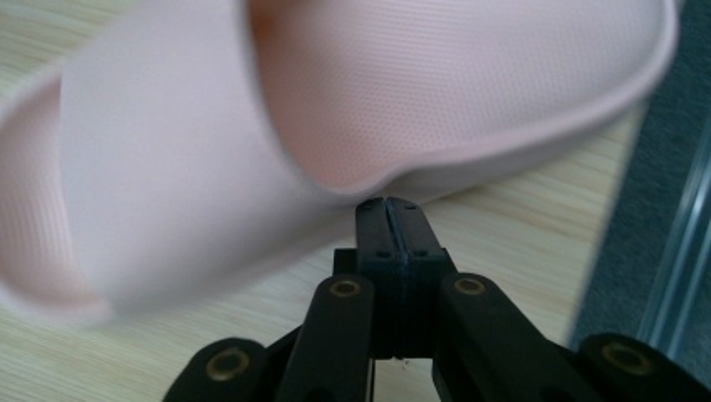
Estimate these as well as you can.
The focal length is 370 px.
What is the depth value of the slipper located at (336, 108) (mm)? 159 millimeters.
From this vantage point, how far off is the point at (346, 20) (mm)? 156 millimeters.
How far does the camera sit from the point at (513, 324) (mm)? 63 millimeters.
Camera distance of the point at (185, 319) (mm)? 159 millimeters.
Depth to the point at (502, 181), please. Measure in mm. 155 millimeters.
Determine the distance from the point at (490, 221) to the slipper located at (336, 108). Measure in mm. 83 millimeters.
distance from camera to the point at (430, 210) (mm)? 155 millimeters.
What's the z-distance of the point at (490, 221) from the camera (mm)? 155 millimeters.
